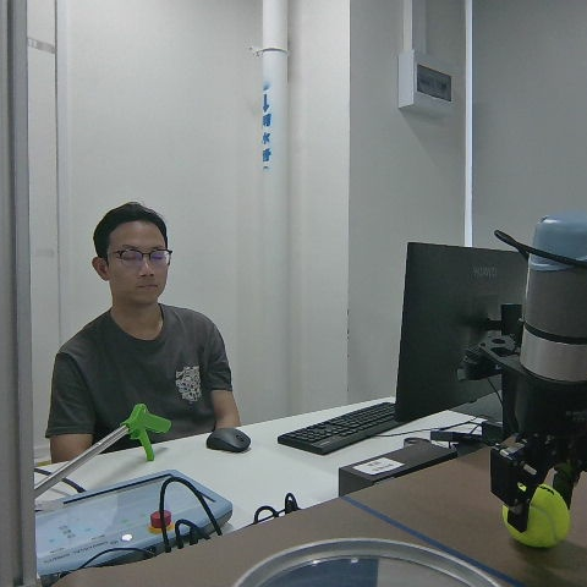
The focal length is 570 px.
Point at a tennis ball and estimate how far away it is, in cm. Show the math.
Pixel: (549, 516)
Opposite edges: (512, 535), (565, 505)
Apparent size = √((565 − 512)² + (535 − 505)²) = 61 px
Real size ≈ 6.5 cm
Depth = focal length × real size / apparent size = 570 × 6.5 / 61 = 60.7 cm
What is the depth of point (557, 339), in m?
0.522
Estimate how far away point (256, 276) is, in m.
2.627
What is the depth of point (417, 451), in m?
1.054
